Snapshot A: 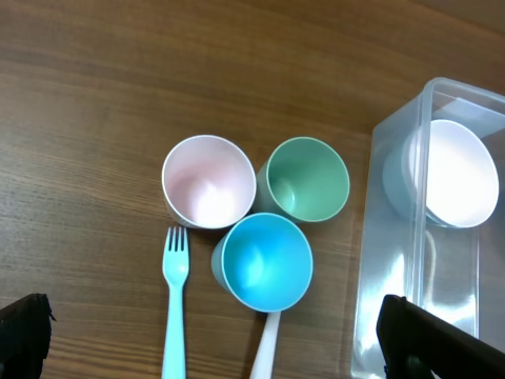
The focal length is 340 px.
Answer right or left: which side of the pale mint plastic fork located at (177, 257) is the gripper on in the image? Right
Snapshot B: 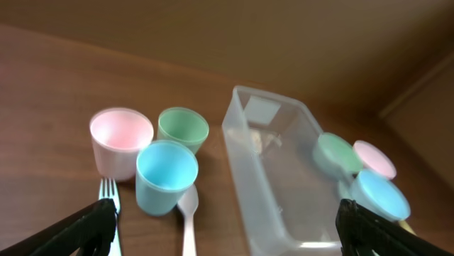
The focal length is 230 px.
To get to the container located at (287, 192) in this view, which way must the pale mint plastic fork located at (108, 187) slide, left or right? Right
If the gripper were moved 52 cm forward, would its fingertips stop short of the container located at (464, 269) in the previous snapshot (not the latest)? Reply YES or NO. NO
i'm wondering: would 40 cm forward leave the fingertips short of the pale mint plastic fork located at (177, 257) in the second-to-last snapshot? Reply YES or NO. NO
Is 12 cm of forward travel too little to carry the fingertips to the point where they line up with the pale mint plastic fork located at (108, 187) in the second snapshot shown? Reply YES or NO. YES
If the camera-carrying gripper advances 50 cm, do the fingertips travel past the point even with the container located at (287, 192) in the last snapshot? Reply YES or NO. YES
